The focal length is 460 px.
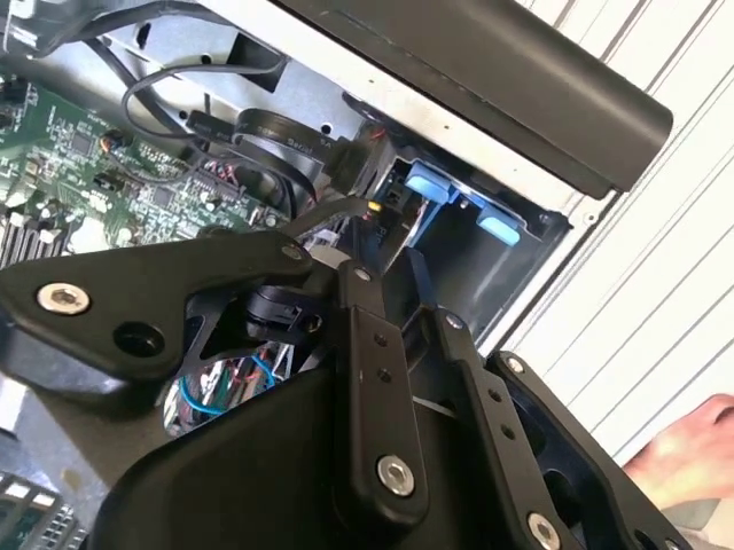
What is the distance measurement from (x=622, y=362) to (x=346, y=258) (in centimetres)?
33.3

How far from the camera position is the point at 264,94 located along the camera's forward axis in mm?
213

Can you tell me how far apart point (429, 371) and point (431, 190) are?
7.8 cm

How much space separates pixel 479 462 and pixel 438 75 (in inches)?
4.53

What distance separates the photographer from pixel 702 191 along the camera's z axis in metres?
0.315

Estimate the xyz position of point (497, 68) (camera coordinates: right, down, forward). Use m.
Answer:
(0.042, -0.065, 0.142)

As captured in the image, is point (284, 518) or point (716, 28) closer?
point (284, 518)

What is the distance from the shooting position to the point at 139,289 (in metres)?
0.078

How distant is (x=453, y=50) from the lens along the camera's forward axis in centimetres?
14.0

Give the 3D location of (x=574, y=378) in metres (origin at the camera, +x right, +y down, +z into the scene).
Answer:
(0.175, 0.089, 0.379)

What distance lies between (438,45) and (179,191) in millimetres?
229

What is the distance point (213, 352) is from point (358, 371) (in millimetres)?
37

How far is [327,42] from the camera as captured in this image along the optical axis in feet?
0.459

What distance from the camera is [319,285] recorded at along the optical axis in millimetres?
119

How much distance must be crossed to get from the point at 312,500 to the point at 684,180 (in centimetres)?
35.1

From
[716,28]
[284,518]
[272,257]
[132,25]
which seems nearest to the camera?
[284,518]

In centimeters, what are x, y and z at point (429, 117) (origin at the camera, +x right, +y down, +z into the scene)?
(2.1, -5.1, 14.8)

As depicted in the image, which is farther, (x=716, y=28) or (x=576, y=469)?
(x=716, y=28)

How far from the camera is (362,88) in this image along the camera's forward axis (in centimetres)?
14.5

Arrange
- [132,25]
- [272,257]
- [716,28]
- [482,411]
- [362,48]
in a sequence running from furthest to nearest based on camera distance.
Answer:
[716,28] → [132,25] → [362,48] → [272,257] → [482,411]

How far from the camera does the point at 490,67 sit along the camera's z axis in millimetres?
142

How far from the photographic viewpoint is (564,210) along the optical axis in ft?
0.529

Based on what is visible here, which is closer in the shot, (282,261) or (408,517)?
(408,517)
